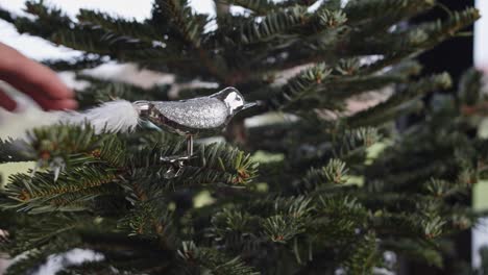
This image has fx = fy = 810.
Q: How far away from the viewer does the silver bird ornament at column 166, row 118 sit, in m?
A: 0.629 metres
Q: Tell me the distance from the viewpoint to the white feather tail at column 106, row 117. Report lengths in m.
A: 0.600 metres
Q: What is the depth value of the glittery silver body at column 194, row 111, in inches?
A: 25.3 inches
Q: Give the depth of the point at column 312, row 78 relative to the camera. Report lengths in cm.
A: 75.9 centimetres
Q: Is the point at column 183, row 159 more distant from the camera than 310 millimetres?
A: yep
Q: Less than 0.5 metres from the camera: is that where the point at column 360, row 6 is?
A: nope
